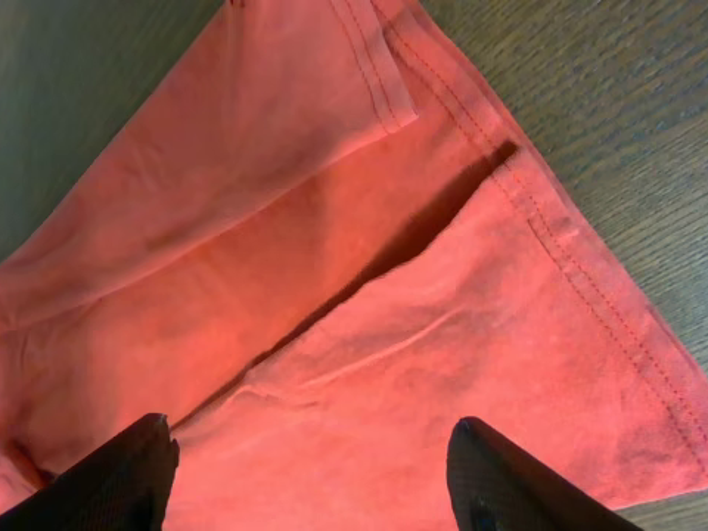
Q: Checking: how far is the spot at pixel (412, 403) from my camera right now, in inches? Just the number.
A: 9.1
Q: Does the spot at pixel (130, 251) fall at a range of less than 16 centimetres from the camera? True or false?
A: False
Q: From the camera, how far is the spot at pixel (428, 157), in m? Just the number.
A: 0.207
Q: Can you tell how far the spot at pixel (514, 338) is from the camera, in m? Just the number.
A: 0.210
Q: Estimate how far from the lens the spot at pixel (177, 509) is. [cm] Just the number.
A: 30.6
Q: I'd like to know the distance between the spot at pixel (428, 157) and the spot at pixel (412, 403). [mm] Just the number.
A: 115
